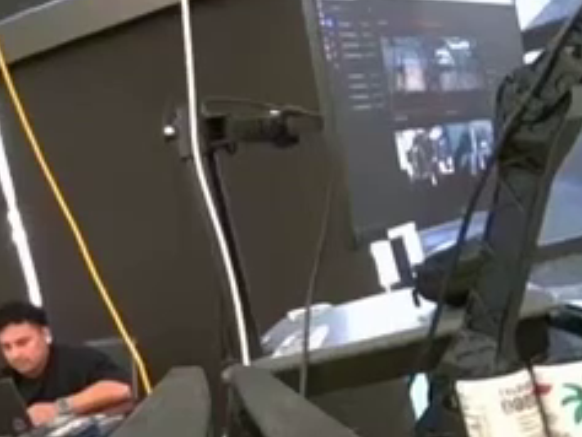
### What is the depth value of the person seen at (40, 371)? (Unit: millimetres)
approximately 2929 millimetres

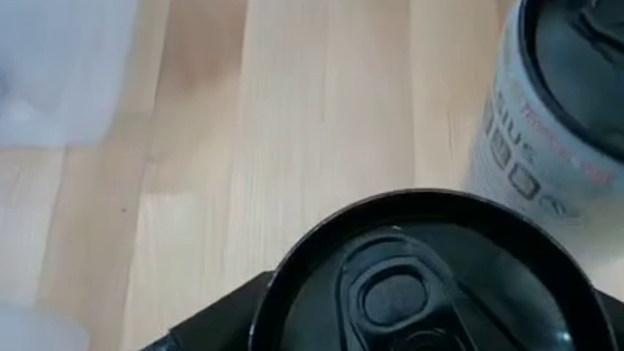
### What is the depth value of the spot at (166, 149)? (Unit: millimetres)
approximately 270 millimetres

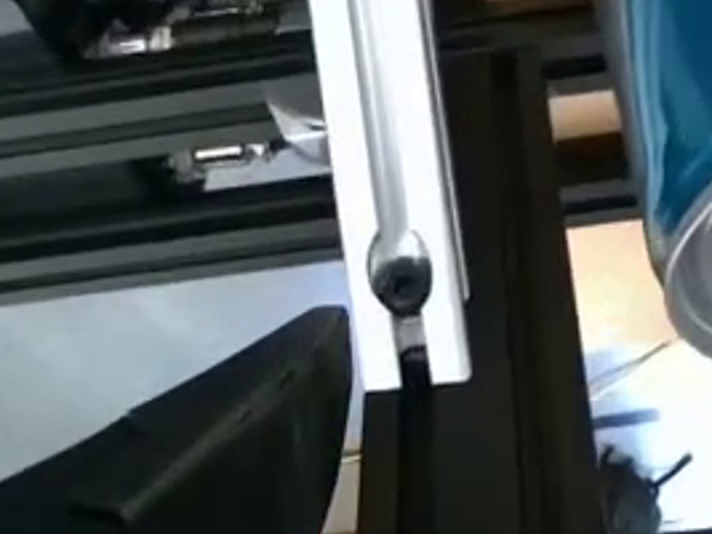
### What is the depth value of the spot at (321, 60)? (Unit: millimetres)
approximately 150 millimetres

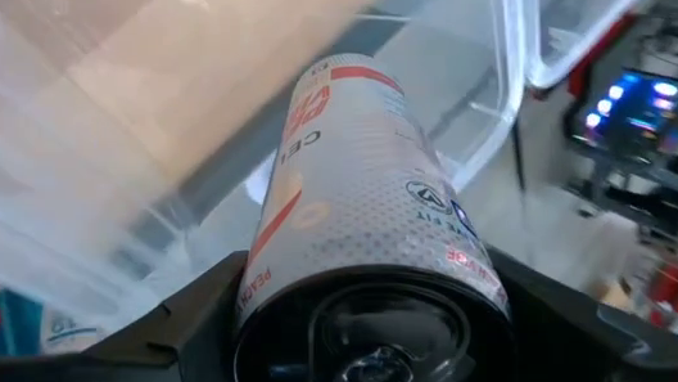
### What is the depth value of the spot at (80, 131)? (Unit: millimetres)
approximately 227 millimetres

